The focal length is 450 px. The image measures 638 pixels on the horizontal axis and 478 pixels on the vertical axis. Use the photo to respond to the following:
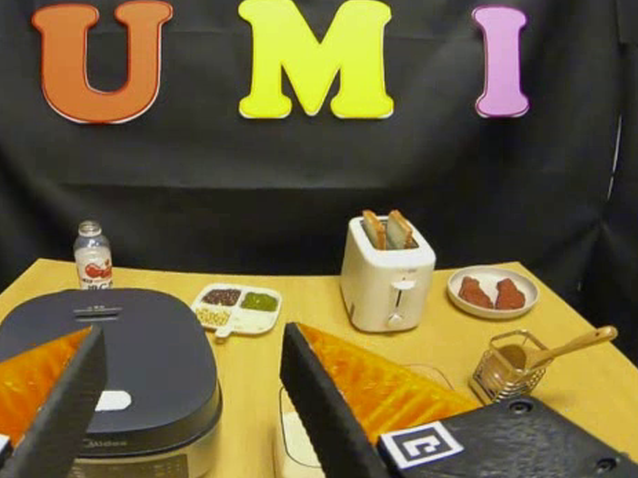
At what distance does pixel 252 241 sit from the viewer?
0.999 meters

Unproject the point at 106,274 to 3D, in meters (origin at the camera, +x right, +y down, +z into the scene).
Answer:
(-0.346, 0.081, 0.676)

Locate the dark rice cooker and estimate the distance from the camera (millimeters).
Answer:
(123, 350), 353 millimeters

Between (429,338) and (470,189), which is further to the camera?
(470,189)

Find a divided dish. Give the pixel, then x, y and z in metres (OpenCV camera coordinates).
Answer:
[237,306], at (-0.141, 0.142, 0.784)

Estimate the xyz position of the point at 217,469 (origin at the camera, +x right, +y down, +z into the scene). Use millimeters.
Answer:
(-91, 305, 433)

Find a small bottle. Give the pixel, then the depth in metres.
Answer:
(91, 256), 0.647 metres

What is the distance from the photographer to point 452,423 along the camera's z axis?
8.8 cm

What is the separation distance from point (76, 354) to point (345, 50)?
3.009ft

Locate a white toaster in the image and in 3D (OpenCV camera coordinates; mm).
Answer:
[386, 277], at (107, 71, 690)

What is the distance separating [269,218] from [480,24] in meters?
0.709

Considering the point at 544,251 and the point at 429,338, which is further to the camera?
the point at 544,251

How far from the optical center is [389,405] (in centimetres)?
10.3

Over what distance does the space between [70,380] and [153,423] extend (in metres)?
0.205

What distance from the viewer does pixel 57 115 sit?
31.09 inches

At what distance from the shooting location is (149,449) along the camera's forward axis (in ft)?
0.911

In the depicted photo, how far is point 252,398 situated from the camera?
56.7cm

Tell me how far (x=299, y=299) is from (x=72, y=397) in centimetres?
75.0

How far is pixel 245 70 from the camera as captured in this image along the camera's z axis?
860mm

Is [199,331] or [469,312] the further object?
[469,312]

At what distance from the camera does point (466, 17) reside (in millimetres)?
863
